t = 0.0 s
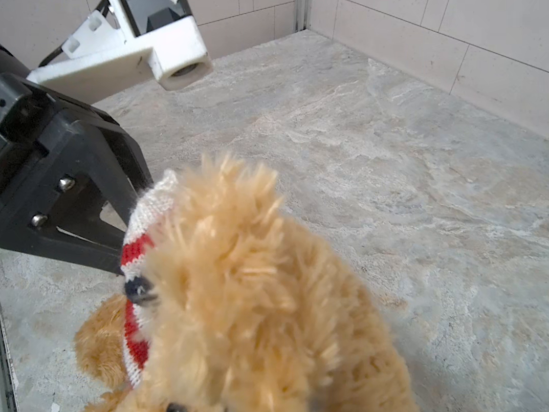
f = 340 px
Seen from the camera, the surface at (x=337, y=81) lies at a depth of 64.8 centimeters.
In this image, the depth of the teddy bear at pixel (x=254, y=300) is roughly 7.3 centimeters.
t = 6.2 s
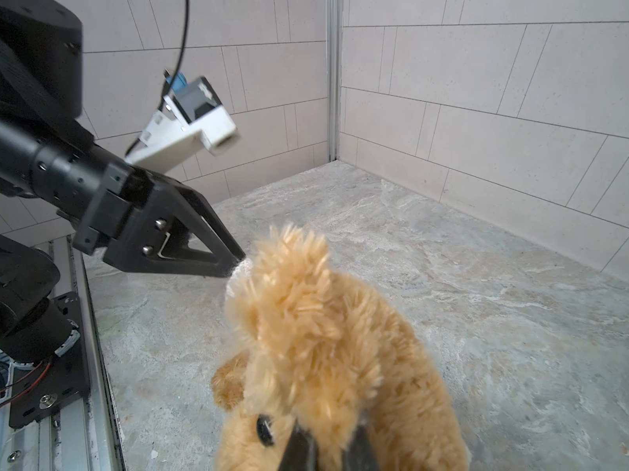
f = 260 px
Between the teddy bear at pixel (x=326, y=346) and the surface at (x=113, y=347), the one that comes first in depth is the teddy bear at pixel (x=326, y=346).
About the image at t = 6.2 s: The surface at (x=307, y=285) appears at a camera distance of 8.1 centimeters.
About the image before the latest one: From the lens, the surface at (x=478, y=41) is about 58.1 centimeters away.
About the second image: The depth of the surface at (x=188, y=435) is 28.3 centimeters.
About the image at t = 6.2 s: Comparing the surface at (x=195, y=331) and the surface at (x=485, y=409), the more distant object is the surface at (x=195, y=331).
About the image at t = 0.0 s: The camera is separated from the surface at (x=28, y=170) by 15.5 centimeters.
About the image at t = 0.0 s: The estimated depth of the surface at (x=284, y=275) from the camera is 7.9 centimeters.
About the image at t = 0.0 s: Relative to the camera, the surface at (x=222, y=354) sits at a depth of 7.0 centimeters.
